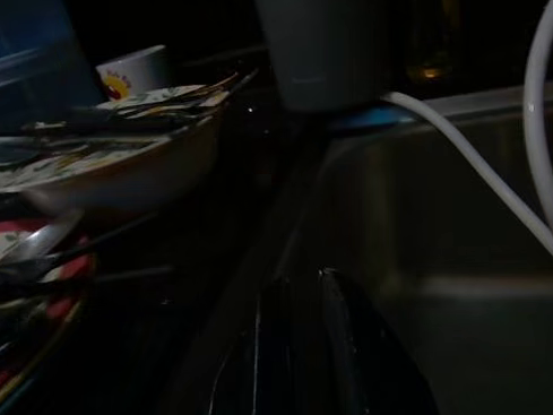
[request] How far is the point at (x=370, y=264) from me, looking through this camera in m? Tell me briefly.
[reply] The depth of the point at (x=370, y=264) is 0.423 m.
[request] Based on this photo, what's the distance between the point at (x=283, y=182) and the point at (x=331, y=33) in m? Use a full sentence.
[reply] A straight line from the point at (x=283, y=182) to the point at (x=331, y=33) would be 0.153 m long.
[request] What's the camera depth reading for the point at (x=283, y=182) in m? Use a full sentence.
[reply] The camera sees the point at (x=283, y=182) at a depth of 0.329 m.
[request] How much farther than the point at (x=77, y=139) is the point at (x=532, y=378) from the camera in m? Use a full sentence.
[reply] From the viewpoint, the point at (x=532, y=378) is farther than the point at (x=77, y=139) by approximately 0.050 m.
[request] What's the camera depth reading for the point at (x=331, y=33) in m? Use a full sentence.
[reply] The point at (x=331, y=33) lies at roughly 0.395 m from the camera.
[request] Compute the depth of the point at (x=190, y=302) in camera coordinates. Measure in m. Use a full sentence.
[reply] The z-distance from the camera to the point at (x=190, y=302) is 0.208 m.
